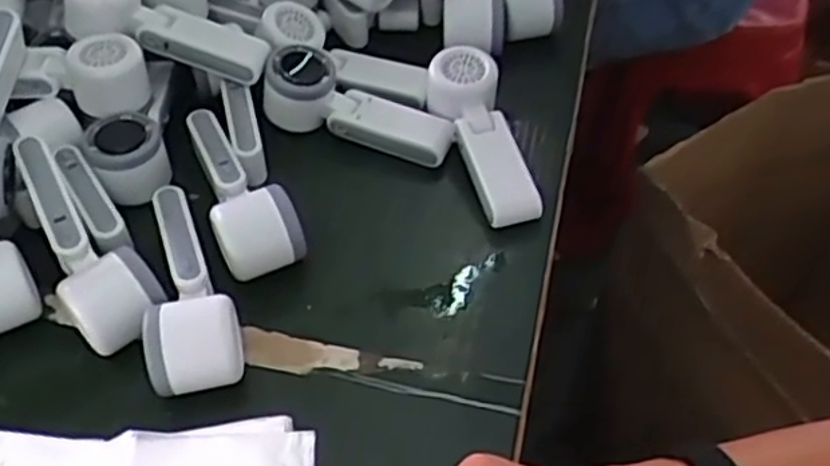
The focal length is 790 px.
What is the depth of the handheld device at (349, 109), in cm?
66.6
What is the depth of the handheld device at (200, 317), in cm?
54.6
